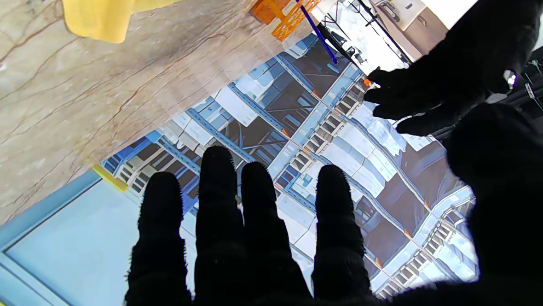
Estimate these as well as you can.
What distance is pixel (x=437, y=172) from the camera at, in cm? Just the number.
96
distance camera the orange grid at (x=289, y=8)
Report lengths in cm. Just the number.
44
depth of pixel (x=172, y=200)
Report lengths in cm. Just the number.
11
